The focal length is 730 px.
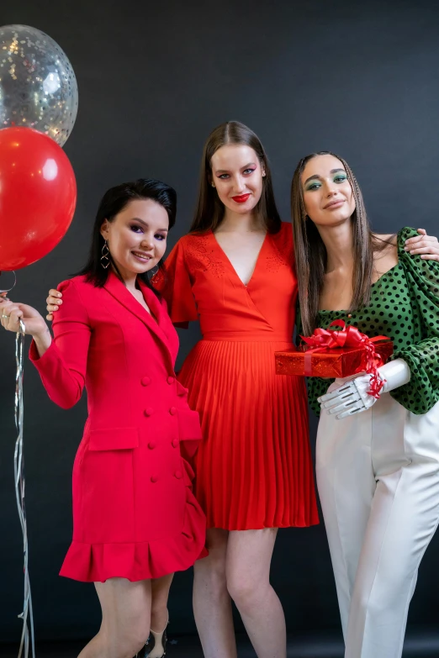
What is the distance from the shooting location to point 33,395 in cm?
325

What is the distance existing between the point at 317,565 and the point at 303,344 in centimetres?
137

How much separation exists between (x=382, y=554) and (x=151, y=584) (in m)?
0.73

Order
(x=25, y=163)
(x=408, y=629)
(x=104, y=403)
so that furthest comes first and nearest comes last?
(x=408, y=629) > (x=104, y=403) > (x=25, y=163)

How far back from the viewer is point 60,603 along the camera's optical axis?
129 inches

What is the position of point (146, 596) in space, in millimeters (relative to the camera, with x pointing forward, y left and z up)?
(2158, 216, -792)

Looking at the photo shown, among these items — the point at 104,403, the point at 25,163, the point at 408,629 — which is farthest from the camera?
the point at 408,629

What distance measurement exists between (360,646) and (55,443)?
65.0 inches

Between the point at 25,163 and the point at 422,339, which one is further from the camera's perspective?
the point at 422,339

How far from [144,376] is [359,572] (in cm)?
88

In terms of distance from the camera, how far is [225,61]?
324 cm

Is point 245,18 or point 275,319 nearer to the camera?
point 275,319

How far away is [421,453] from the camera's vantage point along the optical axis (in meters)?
2.21

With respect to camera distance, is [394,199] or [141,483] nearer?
[141,483]

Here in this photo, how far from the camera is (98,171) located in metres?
3.25

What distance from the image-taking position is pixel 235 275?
8.40ft

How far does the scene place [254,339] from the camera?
8.25ft

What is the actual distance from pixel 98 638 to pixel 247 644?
1259mm

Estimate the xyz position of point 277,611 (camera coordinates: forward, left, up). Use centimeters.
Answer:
(248, -20, -96)

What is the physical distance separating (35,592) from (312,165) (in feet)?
7.31

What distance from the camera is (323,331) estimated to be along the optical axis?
7.02ft

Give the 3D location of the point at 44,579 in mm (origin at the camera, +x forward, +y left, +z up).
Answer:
(3271, 787, -1125)

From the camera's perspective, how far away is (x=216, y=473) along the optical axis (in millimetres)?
2451
